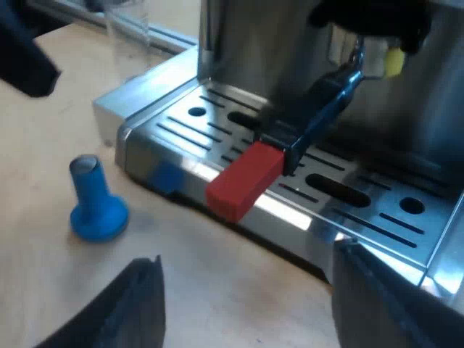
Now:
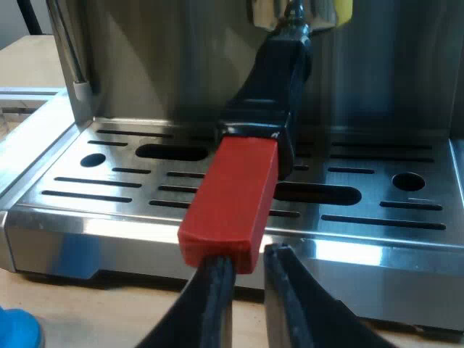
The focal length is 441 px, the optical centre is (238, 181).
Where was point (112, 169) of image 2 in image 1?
[207, 122]
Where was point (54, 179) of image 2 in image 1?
[167, 117]
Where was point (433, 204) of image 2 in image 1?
[418, 227]
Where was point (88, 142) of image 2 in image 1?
[199, 96]
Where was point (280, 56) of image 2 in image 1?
[320, 94]
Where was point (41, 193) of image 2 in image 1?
[156, 124]
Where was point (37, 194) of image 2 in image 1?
[153, 124]
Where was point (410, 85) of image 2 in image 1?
[450, 132]
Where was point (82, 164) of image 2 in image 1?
[189, 112]
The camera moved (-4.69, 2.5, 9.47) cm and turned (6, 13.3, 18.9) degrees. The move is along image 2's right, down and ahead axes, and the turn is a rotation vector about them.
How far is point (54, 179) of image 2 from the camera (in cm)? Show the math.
In image 1: (167, 117)
Lens distortion: small
Corrected for the turn = (167, 117) rotated by (-6, -13.3, -18.9) degrees = (48, 206)
Disparity in y = 206 - 179 = 27 px
Pixels from centre = 206 - 181 = 25 px
Depth = (focal length * move down - pixels from centre * move ahead) / disparity = (441 * 2.5 - 25 * 9.47) / 27 = (1102.5 - 236.75) / 27 = 865.75 / 27 = 32.1 cm
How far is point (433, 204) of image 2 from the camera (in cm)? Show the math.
In image 1: (418, 227)
Lens distortion: small
Corrected for the turn = (418, 227) rotated by (-6, -13.3, -18.9) degrees = (322, 227)
Disparity in x = 322 - 433 = -111 px
Pixels from centre = 322 - 238 = 84 px
Depth = (focal length * move right - pixels from centre * move ahead) / disparity = (441 * (-4.69) - 84 * 9.47) / (-111) = (-2068.29 - 795.48) / (-111) = -2863.77 / (-111) = 25.8 cm
